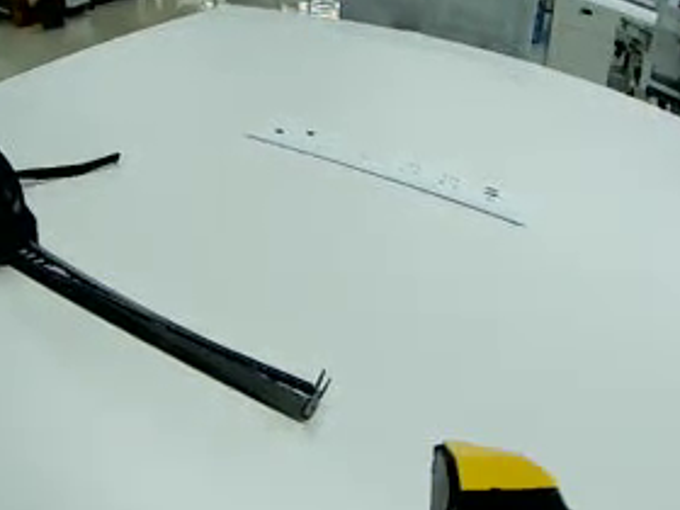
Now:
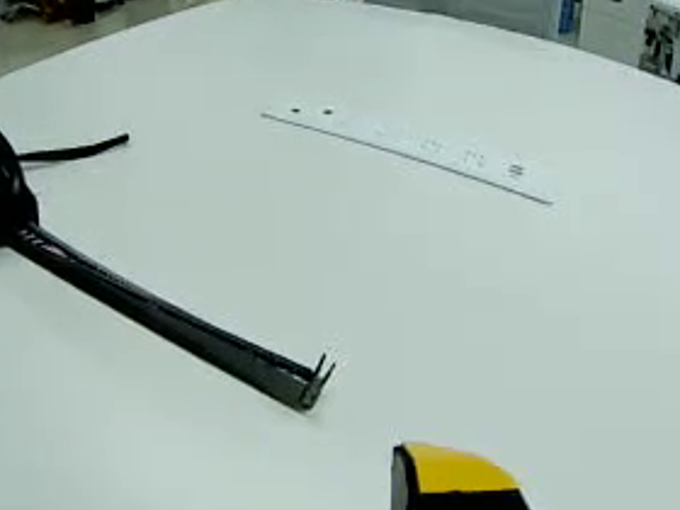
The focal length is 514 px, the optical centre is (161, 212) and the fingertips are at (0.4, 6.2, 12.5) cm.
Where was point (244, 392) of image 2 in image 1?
[246, 406]
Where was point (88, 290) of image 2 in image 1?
[92, 309]
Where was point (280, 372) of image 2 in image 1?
[282, 387]
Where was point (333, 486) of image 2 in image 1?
[330, 502]
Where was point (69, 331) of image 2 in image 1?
[72, 348]
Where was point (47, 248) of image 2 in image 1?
[49, 268]
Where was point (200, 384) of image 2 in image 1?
[202, 400]
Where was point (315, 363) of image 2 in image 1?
[315, 378]
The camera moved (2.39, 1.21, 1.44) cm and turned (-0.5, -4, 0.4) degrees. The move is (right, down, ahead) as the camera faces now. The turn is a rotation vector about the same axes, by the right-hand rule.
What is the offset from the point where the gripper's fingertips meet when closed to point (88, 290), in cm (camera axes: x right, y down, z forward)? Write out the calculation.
Match in image 1: (92, 309)
Lens distortion: small
Corrected for the turn = (92, 309) rotated by (0.5, 4, -0.4) degrees = (129, 304)
Shift in x = 129 - 88 = 41 px
Pixels from centre = 129 - 161 = -32 px
Depth = (focal length × move right - pixels from centre × move ahead) / shift = (514 × 2.39 - (-32) × 1.44) / 41 = (1228.46 - (-46.08)) / 41 = 1274.54 / 41 = 31.1 cm
Right of the camera = (x - centre x) × depth / focal length = (88 - 161) × 31.1 / 514 = -4.4 cm
Down from the camera = (y - centre y) × depth / focal length = (290 - 212) × 31.1 / 514 = 4.7 cm
From the fingertips = (right, down, depth) - fingertips = (-4.4, 4.7, 31.1) - (0.4, 6.2, 12.5) = (-4.8, -1.5, 18.6) cm
Between the fingers? no
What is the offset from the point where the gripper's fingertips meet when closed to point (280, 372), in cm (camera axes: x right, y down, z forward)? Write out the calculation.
Match in image 1: (282, 387)
Lens distortion: small
Corrected for the turn = (282, 387) rotated by (0.5, 4, -0.4) degrees = (321, 384)
Shift in x = 321 - 280 = 41 px
Pixels from centre = 321 - 161 = 160 px
Depth = (focal length × move right - pixels from centre × move ahead) / shift = (514 × 2.39 - 160 × 1.44) / 41 = (1228.46 - 230.4) / 41 = 998.06 / 41 = 24.3 cm
Right of the camera ≈ 6.0 cm
Down from the camera ≈ 8.0 cm
From the fingertips = (right, down, depth) - fingertips = (6.0, 8.0, 24.3) - (0.4, 6.2, 12.5) = (5.6, 1.8, 11.8) cm
Between the fingers? no
